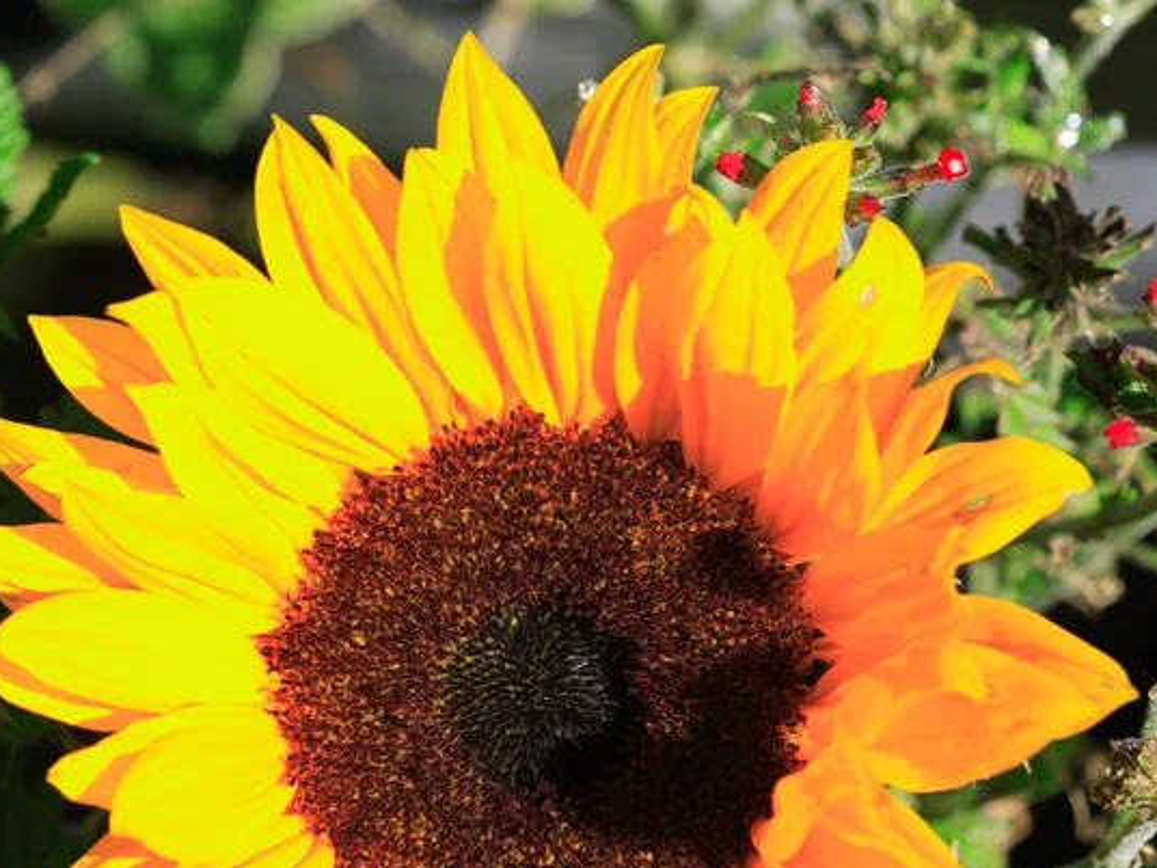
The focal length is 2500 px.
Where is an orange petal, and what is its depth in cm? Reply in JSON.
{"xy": [549, 299], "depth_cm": 29.7}
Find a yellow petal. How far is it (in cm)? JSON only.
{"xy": [337, 258], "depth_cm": 30.0}
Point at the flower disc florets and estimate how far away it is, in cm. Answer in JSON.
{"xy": [538, 689], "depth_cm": 33.1}
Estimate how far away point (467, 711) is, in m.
0.333
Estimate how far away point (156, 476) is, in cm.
30.9
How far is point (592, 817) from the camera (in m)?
0.322
